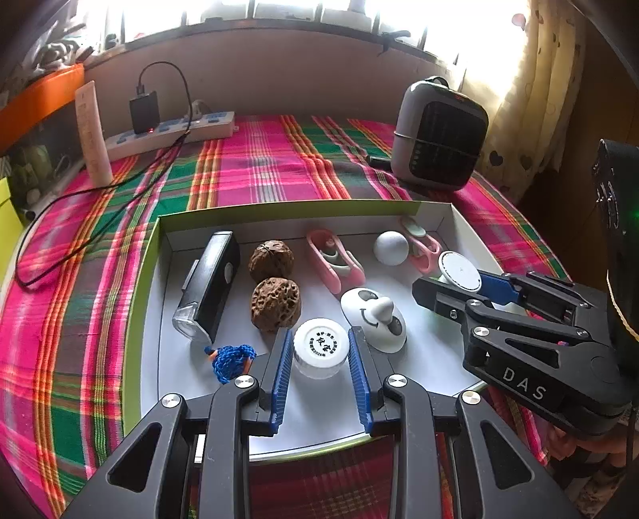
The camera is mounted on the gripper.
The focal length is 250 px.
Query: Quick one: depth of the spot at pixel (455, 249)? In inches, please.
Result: Estimated at 7.8 inches.
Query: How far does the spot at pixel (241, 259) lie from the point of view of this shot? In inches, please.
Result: Maybe 6.7 inches.
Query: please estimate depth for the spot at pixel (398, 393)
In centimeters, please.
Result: Somewhere near 7.2 centimeters.
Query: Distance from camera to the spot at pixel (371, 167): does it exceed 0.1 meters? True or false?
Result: true
